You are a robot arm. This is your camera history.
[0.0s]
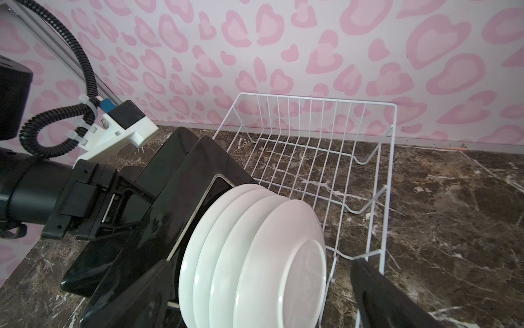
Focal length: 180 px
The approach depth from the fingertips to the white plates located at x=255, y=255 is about 6.7 cm.
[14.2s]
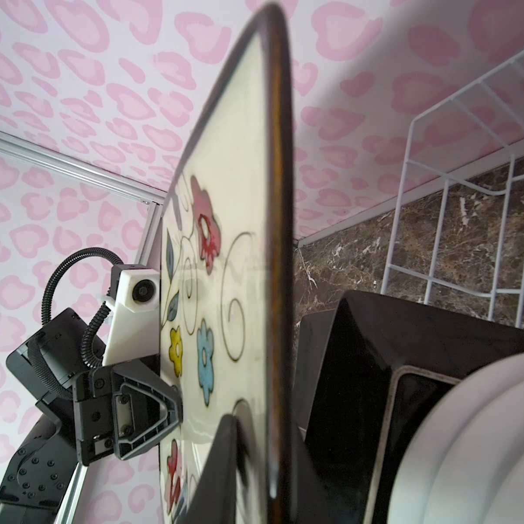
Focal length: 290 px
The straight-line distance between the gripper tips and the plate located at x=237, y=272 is 4.9 cm.
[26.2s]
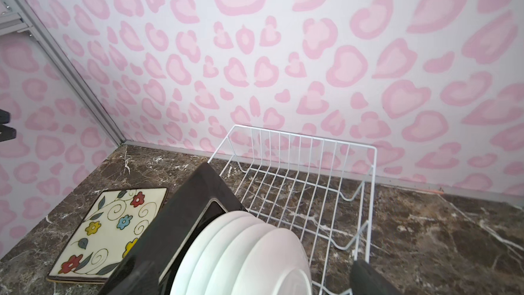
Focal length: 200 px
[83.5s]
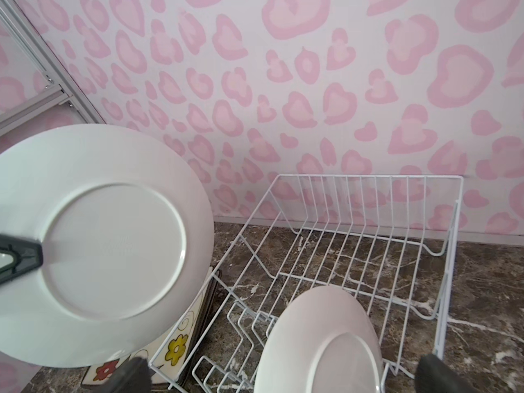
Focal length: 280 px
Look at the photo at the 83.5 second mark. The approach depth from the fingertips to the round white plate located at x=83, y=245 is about 11.2 cm.
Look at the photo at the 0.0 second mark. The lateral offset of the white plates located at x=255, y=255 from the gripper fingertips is 0.6 cm to the left.
